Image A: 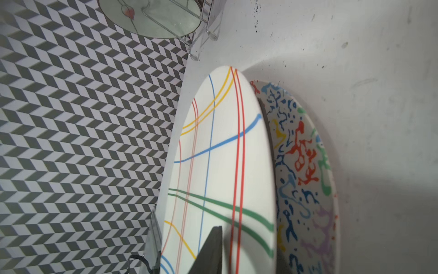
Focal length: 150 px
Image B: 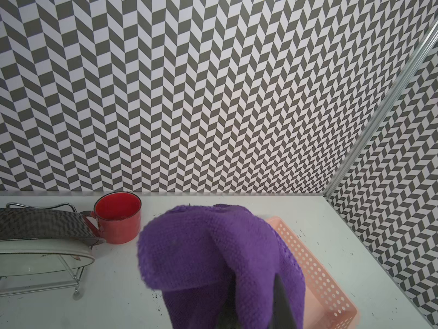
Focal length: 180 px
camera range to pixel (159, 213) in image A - 45.1 cm
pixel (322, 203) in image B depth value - 85.1 cm
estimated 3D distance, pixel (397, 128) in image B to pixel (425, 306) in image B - 56.6 cm
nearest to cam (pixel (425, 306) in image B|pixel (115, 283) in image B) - pixel (115, 283) in image B
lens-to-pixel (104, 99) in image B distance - 46.5 cm
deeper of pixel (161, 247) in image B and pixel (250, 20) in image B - pixel (250, 20) in image B
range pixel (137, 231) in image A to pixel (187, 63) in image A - 53.7 cm
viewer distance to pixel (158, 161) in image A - 53.0 cm
